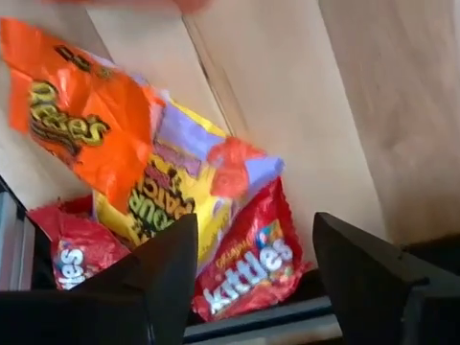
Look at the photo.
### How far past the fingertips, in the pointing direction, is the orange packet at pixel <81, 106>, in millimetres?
29

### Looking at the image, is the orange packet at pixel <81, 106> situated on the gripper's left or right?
left

